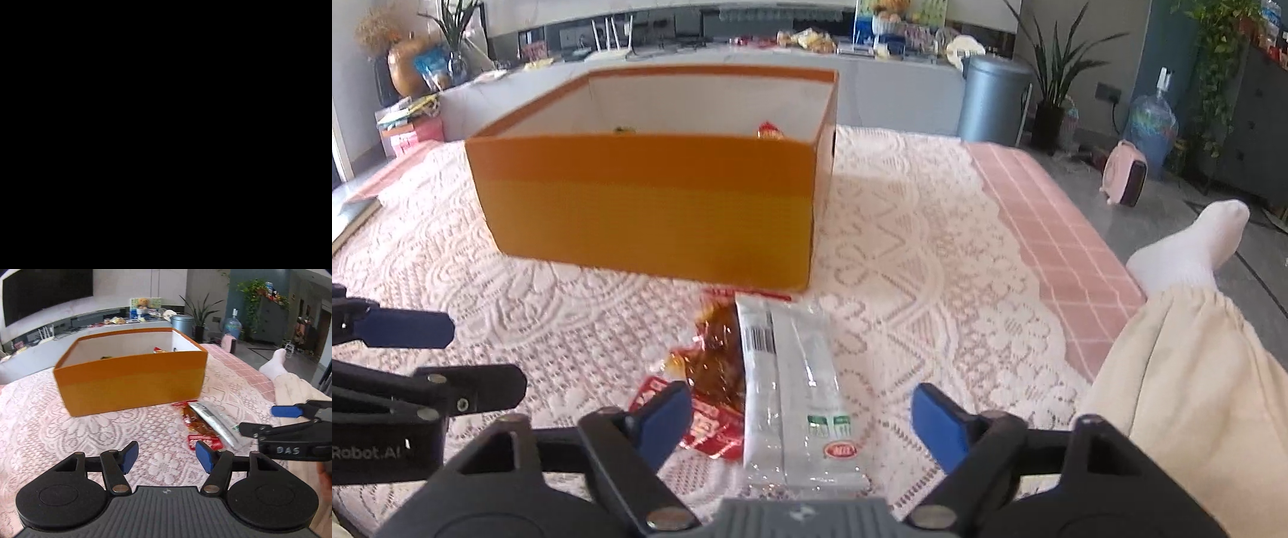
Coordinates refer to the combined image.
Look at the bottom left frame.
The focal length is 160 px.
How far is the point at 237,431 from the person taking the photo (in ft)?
0.862

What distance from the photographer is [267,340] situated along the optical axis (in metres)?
2.323

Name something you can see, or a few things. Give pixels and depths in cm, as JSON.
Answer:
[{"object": "orange box", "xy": [128, 385], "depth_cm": 27.0}, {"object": "red-and-amber snack pack", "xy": [198, 426], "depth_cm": 26.5}, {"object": "white sachet", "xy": [218, 421], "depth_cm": 26.7}]

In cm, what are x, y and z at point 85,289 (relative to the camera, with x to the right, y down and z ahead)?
(-85.8, -125.4, 108.5)

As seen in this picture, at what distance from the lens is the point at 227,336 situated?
161.7 centimetres

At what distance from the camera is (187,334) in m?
1.579

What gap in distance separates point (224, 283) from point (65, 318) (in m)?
2.218

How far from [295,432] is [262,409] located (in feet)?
0.878

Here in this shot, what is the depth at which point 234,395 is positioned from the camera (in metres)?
0.366

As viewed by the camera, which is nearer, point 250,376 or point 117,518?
point 117,518

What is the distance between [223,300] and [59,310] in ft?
7.313

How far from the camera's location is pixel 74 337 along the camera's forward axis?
127.7 centimetres

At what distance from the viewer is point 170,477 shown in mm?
207

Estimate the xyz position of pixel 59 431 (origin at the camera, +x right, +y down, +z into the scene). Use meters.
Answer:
(-0.214, 0.048, 0.251)

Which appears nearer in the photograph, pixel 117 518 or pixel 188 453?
pixel 117 518

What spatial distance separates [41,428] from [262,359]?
2327mm

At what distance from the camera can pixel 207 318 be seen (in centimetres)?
200.3

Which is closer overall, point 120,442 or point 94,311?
point 120,442
